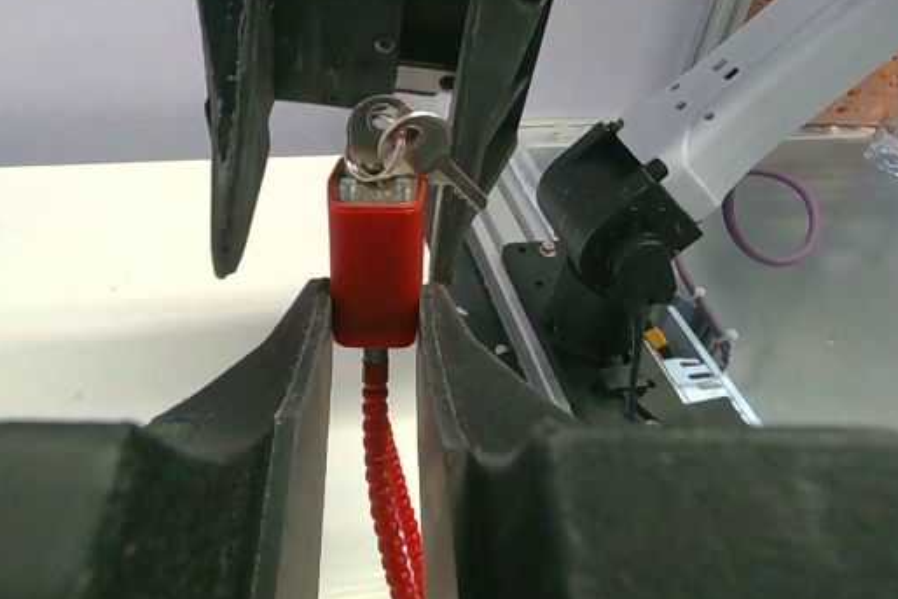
A gripper closing on the red lock needs an opening of about 0.7 inches.
At full length, the red lock measures close to 1.2 inches.
The red lock lies at roughly 4.8 inches from the camera.
